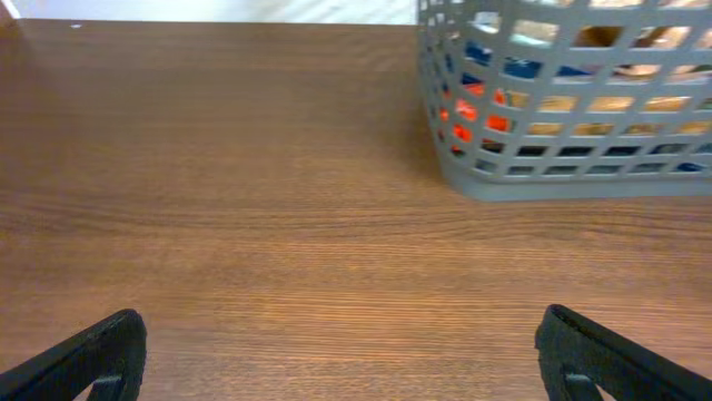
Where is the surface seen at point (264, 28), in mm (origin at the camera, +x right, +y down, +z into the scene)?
(-146, -273, 568)

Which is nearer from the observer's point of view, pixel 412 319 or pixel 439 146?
pixel 412 319

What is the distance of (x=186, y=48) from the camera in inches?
20.64

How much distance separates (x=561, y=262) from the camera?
0.29m

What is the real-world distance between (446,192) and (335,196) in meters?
0.10

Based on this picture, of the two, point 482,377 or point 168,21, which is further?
point 168,21

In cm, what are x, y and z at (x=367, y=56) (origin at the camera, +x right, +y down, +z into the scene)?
(1.5, -20.6, 51.2)

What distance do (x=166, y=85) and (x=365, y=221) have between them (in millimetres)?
333

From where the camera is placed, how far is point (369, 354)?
0.800ft

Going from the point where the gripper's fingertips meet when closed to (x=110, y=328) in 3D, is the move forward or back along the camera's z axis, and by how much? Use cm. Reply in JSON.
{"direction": "back", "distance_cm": 2.7}

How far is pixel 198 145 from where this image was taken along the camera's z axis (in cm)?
38.4

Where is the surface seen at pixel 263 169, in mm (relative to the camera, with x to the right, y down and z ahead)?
(-93, -31, 360)

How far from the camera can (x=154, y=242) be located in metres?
0.30

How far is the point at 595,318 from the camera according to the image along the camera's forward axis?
10.30 inches

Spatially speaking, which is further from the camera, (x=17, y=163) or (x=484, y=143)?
(x=17, y=163)

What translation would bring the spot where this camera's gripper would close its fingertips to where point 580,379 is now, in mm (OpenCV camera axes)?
(55, 9, -9)

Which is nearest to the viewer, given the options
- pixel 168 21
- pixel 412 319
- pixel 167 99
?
pixel 412 319

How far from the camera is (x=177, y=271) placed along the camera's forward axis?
11.19 inches

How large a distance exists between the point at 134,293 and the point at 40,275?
0.264 feet

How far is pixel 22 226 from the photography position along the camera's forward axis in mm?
312

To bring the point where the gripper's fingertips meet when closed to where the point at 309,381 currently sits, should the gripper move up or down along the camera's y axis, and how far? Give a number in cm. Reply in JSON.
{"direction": "down", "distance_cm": 8.3}

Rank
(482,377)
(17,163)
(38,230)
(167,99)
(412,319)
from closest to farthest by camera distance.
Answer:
(482,377) < (412,319) < (38,230) < (17,163) < (167,99)

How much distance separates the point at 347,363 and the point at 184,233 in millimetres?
177

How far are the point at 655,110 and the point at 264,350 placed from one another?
312 mm

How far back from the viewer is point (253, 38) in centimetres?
54.5

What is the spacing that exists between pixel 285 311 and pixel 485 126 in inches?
7.76

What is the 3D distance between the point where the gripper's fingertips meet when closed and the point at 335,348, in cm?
16.6
